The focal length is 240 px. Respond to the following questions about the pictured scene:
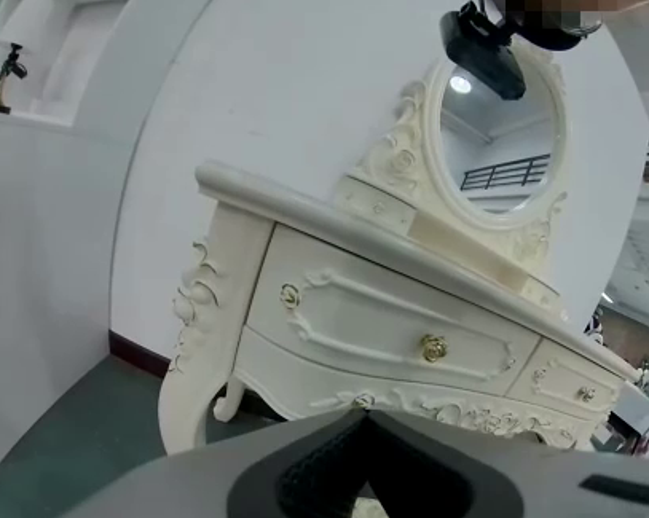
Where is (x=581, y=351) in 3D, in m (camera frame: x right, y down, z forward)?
(0.424, 0.143, 0.247)

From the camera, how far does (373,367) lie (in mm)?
243

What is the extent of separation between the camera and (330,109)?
0.614 metres

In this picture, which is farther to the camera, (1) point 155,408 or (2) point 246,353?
(1) point 155,408

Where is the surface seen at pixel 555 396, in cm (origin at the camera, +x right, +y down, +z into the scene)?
(41.3, 24.1, 27.1)

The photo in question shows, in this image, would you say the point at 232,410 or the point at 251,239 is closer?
the point at 251,239

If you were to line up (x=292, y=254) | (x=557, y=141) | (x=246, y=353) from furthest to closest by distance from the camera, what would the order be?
(x=557, y=141)
(x=246, y=353)
(x=292, y=254)

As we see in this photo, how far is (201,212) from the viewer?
2.220ft

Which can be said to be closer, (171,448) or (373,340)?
(373,340)

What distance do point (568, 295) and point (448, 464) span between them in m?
1.084

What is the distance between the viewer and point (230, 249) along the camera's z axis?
0.240m

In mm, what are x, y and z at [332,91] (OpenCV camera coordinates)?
(8, -455, 606)

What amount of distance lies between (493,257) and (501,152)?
37.1cm

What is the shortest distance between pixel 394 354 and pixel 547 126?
940mm

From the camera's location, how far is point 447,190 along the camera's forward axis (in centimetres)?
58.6

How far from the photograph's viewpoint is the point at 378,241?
0.202 m

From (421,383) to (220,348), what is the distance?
0.250m

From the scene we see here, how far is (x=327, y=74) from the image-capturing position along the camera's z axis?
0.597 metres

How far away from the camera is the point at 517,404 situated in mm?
280

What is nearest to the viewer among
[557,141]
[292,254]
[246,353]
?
[292,254]

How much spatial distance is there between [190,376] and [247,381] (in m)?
0.072

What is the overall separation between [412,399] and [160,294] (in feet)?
2.606

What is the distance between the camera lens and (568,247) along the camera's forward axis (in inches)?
24.11
